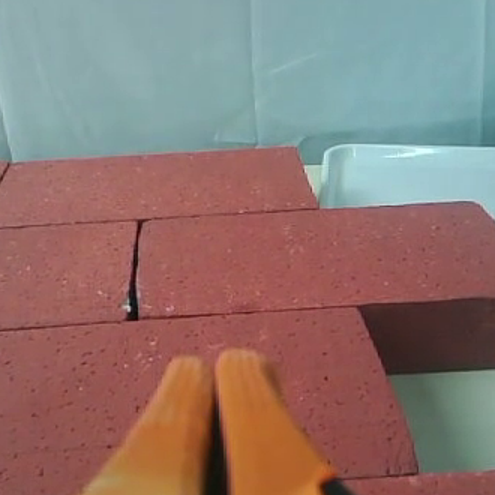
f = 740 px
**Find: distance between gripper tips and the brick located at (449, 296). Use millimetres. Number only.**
322

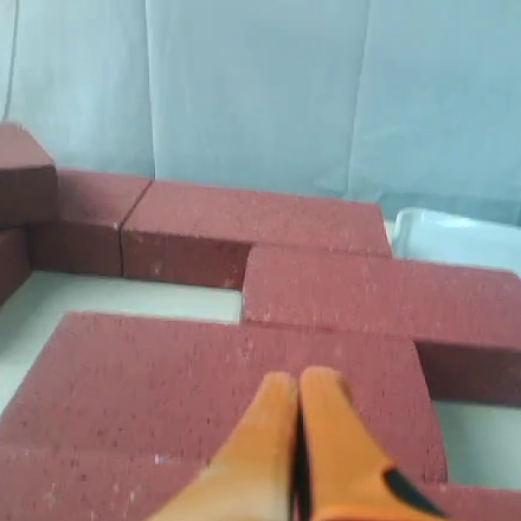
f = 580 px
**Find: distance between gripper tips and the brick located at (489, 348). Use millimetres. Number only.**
320

